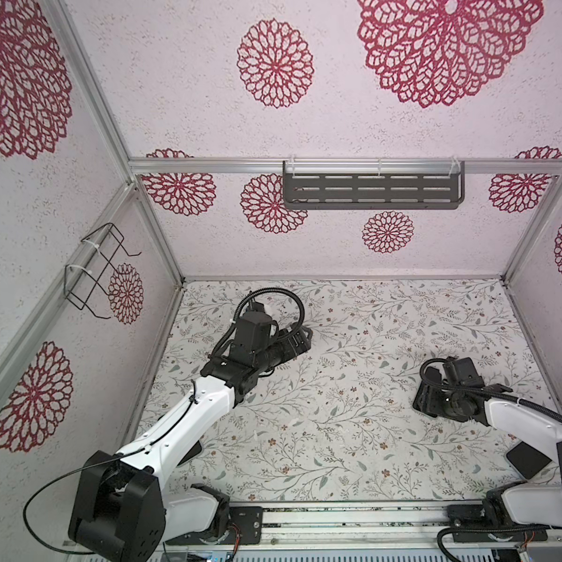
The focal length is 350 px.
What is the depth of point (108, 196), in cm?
89.1
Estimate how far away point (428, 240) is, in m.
1.170
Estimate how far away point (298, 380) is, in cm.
98.2
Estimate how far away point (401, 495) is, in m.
0.801
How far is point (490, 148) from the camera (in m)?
0.931
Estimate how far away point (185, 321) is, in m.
1.123
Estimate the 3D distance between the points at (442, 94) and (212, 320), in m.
0.892
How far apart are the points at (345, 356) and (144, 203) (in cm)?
73.4
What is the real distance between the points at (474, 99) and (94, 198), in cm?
94.0
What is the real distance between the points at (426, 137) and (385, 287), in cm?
48.6
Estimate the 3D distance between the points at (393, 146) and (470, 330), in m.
0.596
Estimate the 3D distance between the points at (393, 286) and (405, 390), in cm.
40.0
